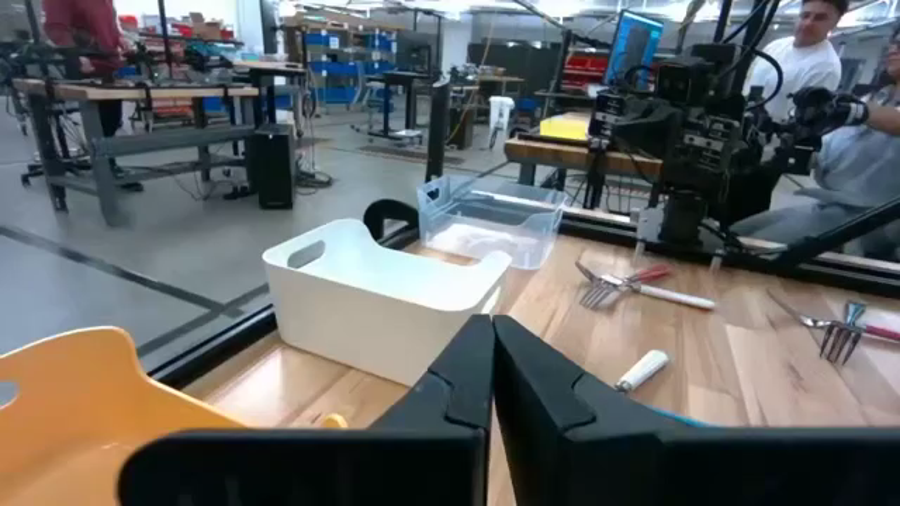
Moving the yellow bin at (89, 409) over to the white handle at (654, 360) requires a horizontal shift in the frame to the right.
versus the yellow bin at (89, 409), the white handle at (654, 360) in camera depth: farther
